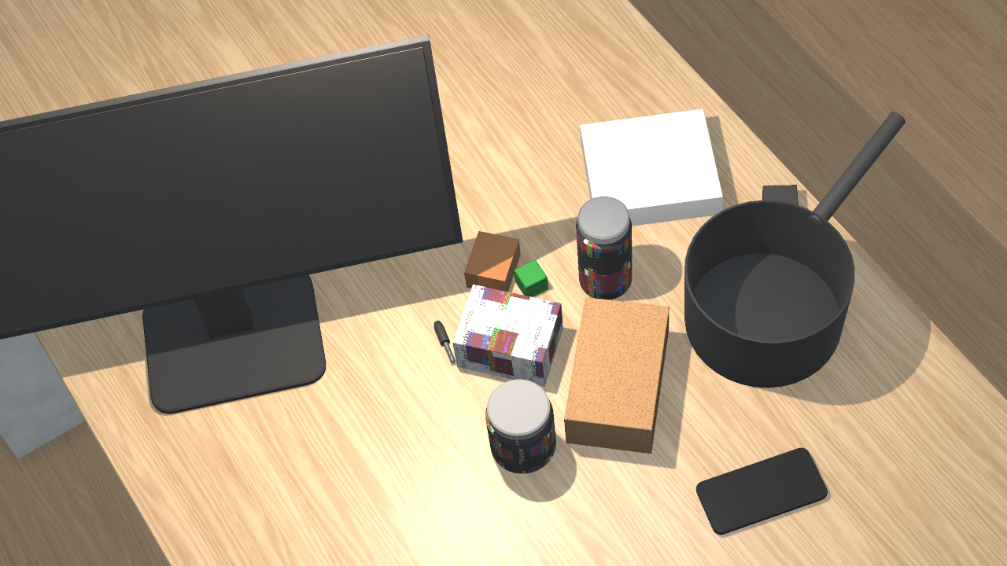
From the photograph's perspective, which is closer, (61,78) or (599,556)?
(599,556)

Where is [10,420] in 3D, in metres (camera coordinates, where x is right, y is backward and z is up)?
(-0.879, -2.959, -0.245)

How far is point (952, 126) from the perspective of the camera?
3.312 m

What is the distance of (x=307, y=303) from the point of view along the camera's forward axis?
2.107 meters

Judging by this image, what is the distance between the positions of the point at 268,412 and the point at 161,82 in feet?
1.835

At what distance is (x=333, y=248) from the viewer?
1960 mm

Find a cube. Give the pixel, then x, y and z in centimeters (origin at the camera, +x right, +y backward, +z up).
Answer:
(531, 279), at (3.5, -207.8, 0.4)

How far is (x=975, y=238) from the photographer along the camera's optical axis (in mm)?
3171

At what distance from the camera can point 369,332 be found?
2091 millimetres

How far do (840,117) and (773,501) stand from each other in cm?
157.7

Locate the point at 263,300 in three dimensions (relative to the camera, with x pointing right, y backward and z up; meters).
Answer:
(-0.305, -2.114, -0.023)

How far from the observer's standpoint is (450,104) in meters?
2.271

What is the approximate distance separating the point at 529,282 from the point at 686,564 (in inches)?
16.06

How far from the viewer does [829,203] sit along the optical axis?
200.3 cm

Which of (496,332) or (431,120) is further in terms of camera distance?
(496,332)

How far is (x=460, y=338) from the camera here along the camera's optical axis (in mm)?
2004

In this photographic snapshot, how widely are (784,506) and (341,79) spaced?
71.2 cm
